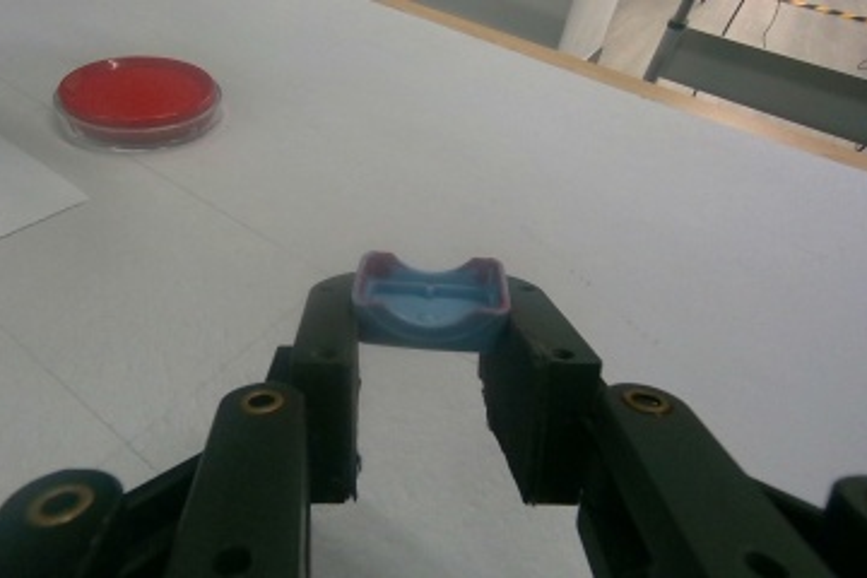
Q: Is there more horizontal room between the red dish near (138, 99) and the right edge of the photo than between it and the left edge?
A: Yes
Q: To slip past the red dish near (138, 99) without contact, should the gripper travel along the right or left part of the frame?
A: Right
